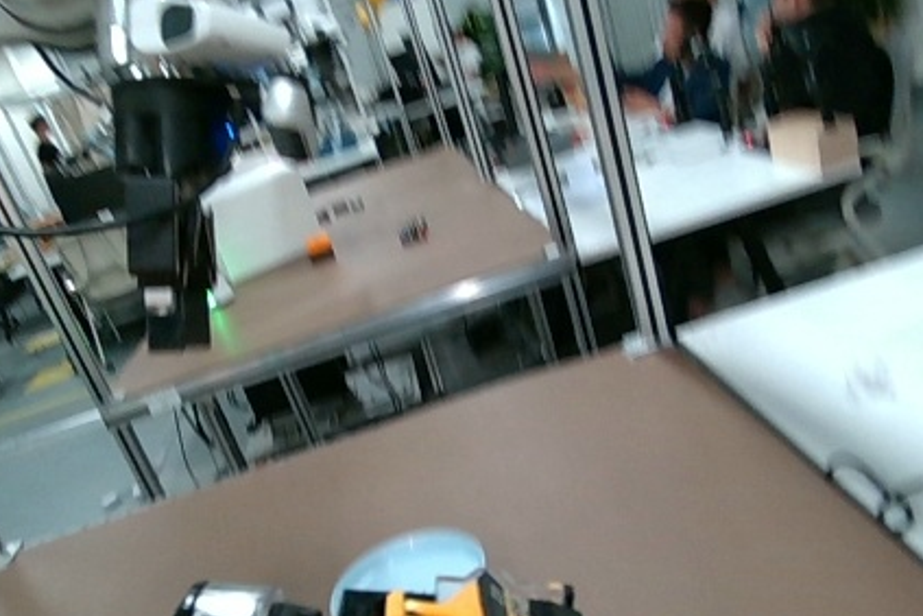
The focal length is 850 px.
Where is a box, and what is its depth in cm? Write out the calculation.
Pixel: (804, 140)
Endpoints: (813, 112), (813, 169)
Apparent size = 169 - 112 = 57 px
Actual size: about 14.4 cm
Distance = focal length * actual size / apparent size = 850 * 14.4 / 57 = 214.7 cm
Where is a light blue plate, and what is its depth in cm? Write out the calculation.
Pixel: (406, 564)
Endpoints: (337, 583), (482, 550)
Apparent size = sqrt((482 - 337)^2 + (583 - 550)^2) = 149 px
Actual size: about 17.4 cm
Distance = focal length * actual size / apparent size = 850 * 17.4 / 149 = 99.3 cm
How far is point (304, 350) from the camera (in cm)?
204.3
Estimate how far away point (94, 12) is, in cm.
45.4
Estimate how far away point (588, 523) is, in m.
0.98
